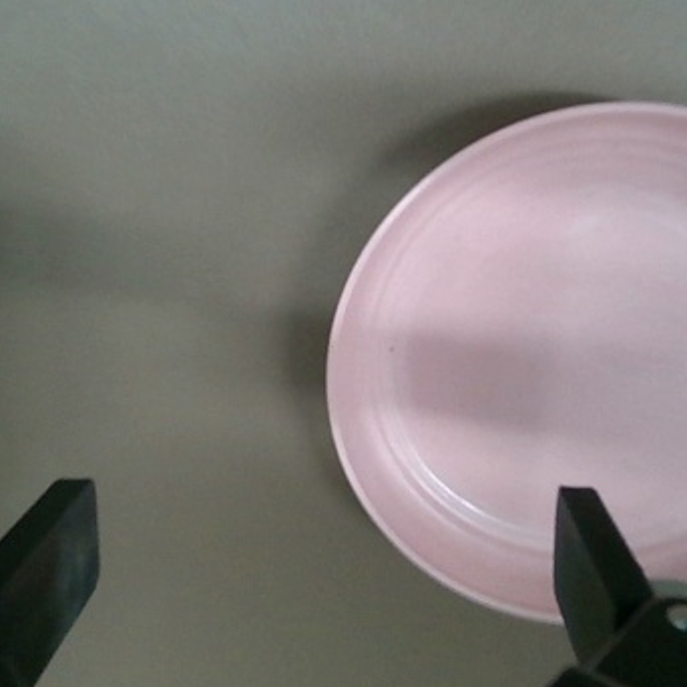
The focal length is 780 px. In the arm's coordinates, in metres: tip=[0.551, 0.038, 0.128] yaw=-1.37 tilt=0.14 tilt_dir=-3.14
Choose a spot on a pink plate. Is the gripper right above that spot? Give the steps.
Pink plate: at (621, 356)
Spot straight below the gripper: (356, 331)
Gap right in the image ≈ 0.099 m
Gap up in the image ≈ -0.015 m
Image right, in the arm's axes = (cos(yaw), sin(yaw)) = (cos(-1.37), sin(-1.37)) = (0.199, -0.980)
Image up, in the arm's axes = (-sin(yaw), cos(yaw)) = (0.980, 0.199)
Move = gap right × image right + gap up × image up = 0.099 × (0.199, -0.980) + (-0.015) × (0.980, 0.199) = (0.005, -0.100) m
Target = tip + move = (0.551, 0.038) + (0.005, -0.100) = (0.556, -0.062) m
Length of the move = √(0.005² + (-0.100)²) = 0.100 m
Lined up (within 0.02 m)? 0.100 ≥ 0.02, so no
